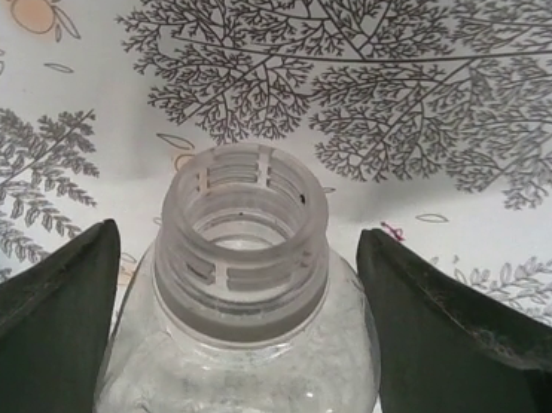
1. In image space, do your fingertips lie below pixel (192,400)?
No.
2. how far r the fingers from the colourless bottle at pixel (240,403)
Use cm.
About 4.4cm.
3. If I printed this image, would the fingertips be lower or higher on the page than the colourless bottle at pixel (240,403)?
Higher.
